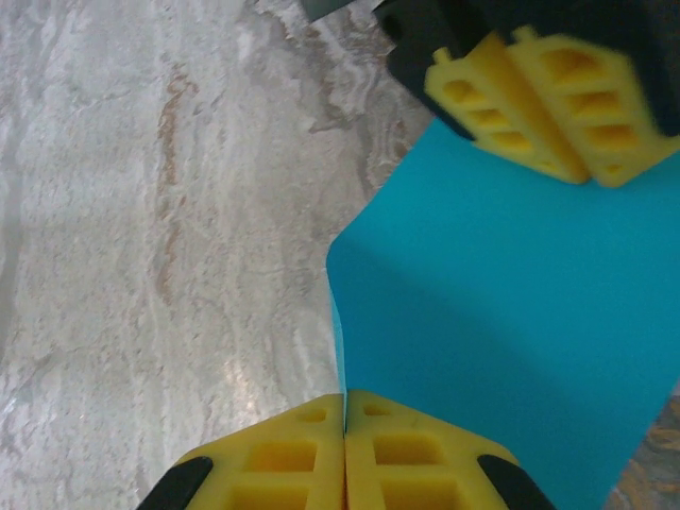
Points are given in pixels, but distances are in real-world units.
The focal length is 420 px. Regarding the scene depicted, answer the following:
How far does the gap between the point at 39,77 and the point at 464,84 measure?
0.266 meters

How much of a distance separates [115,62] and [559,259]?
0.799ft

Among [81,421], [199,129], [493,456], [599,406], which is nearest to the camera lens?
[493,456]

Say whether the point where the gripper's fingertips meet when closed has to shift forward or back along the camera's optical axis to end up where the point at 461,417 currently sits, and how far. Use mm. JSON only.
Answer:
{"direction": "forward", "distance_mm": 22}

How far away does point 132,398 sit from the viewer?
15.5 cm

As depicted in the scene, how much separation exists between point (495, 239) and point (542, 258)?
0.56 inches

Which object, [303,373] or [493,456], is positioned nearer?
[493,456]

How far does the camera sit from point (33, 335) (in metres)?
0.183

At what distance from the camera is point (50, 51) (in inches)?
10.04

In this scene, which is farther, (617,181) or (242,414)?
(242,414)

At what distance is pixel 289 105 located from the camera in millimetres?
176

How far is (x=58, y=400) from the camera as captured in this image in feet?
0.547

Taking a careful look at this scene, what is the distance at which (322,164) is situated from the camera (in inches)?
6.31

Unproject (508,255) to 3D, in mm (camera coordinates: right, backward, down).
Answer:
(50, -124, 0)

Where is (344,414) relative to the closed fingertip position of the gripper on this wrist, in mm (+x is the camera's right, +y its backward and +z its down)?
(0, 15, -5)

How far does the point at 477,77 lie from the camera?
0.094 m

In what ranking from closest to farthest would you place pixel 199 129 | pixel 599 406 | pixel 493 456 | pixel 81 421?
pixel 493 456, pixel 599 406, pixel 81 421, pixel 199 129

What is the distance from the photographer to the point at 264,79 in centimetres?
18.5

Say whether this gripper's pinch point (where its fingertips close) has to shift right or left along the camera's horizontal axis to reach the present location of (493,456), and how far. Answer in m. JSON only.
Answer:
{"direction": "right", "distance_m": 0.022}

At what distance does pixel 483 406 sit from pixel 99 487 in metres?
0.138

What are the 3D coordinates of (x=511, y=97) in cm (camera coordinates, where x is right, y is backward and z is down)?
(4.0, -9.8, -3.8)

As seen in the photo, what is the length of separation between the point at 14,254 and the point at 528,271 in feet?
0.766

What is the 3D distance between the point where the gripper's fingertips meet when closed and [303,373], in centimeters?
4.5

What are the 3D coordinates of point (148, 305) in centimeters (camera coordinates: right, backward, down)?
(-7.8, -16.7, 2.0)

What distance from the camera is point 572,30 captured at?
69mm

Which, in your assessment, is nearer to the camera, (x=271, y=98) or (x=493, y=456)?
(x=493, y=456)

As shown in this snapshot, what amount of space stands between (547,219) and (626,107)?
0.153ft
